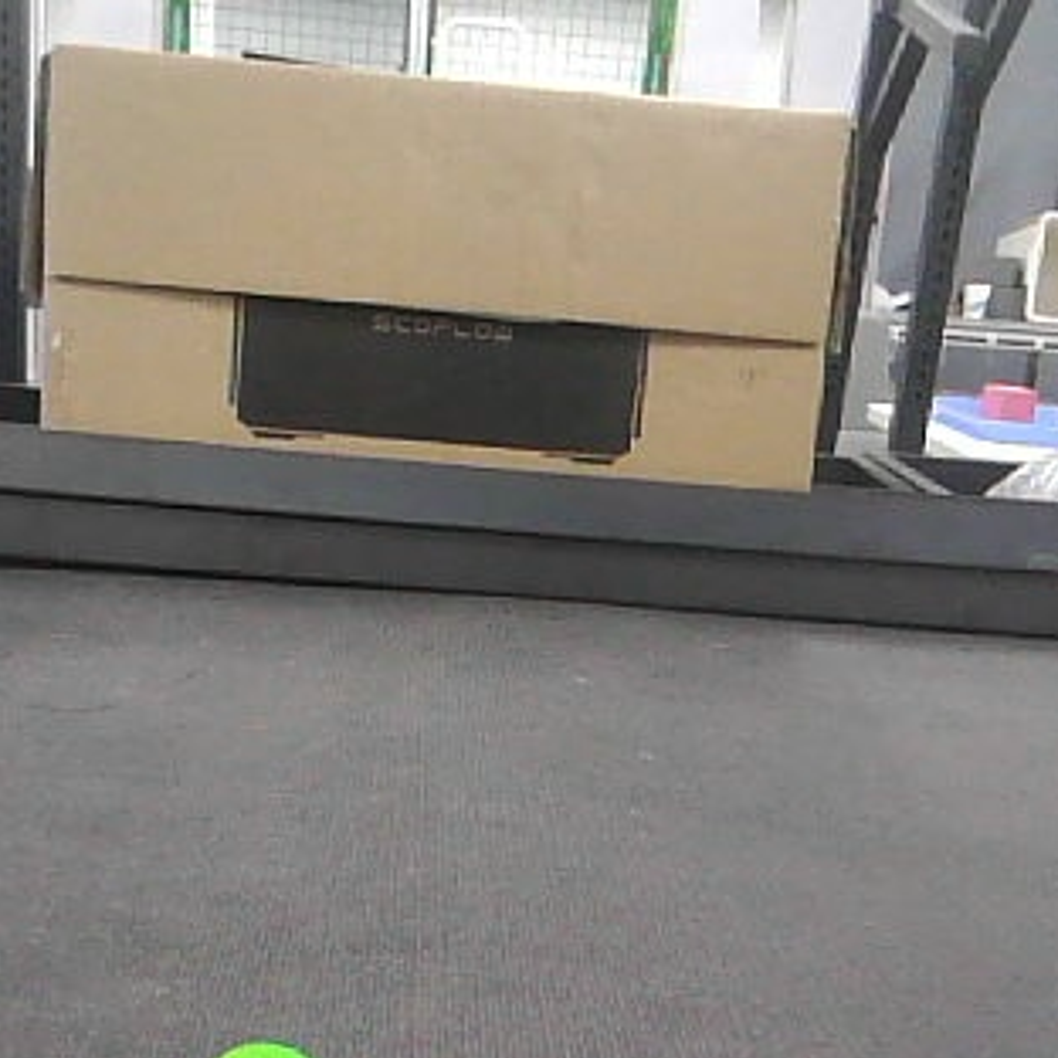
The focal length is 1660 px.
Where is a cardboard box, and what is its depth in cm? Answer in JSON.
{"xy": [300, 256], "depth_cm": 94.2}
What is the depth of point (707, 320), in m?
0.96
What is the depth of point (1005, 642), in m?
0.98
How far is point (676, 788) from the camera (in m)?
0.69
